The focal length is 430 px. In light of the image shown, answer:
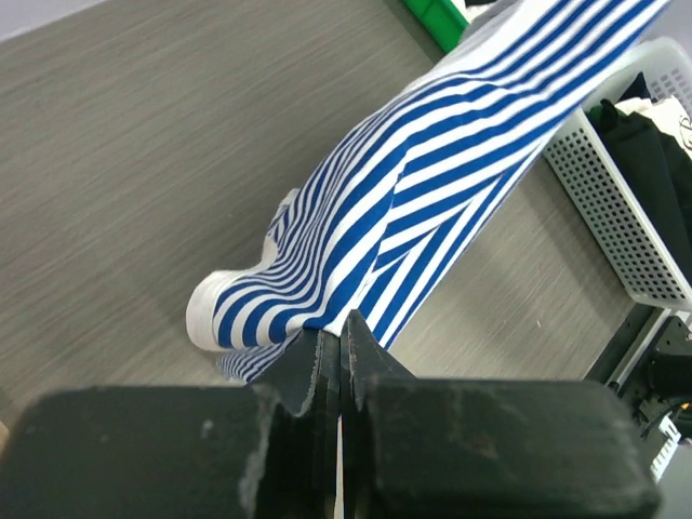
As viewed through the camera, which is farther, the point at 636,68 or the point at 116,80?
the point at 636,68

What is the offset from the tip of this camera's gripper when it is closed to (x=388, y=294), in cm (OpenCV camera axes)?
(2.0, -0.5, 2.2)

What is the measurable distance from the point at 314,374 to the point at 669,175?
0.599m

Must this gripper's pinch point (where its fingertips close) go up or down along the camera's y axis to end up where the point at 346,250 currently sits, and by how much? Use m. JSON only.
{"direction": "up", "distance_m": 0.023}

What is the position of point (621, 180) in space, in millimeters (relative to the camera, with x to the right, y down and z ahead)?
(325, -97, 498)

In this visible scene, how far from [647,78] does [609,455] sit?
2.596ft

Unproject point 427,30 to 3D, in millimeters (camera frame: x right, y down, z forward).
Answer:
(112, -323, 588)

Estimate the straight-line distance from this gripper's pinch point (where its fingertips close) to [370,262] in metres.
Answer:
0.027

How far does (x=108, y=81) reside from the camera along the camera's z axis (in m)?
0.435

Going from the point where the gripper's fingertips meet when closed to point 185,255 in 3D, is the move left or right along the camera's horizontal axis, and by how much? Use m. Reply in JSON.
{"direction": "left", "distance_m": 0.159}

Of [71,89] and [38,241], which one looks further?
[71,89]

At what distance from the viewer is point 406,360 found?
48.0cm

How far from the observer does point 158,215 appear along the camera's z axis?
16.71 inches

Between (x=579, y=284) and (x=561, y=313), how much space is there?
0.054 m

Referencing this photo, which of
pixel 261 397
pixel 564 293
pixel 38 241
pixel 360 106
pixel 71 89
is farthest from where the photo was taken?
pixel 564 293

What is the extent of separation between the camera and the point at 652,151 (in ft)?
1.653

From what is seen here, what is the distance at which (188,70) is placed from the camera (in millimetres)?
465

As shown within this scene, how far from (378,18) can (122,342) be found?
1.653ft

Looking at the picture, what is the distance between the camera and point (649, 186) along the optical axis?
50.9 cm

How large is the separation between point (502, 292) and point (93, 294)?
0.459 metres

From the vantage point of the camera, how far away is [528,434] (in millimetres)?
32

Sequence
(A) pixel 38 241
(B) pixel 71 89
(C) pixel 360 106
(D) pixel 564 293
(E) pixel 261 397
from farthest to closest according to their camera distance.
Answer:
1. (D) pixel 564 293
2. (C) pixel 360 106
3. (B) pixel 71 89
4. (A) pixel 38 241
5. (E) pixel 261 397

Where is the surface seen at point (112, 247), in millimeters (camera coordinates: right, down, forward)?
(-225, -14, 405)

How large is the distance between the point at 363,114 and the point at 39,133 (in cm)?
34.5

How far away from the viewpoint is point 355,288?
161 mm

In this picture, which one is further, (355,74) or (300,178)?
(355,74)

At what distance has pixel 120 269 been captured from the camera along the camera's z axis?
403 millimetres
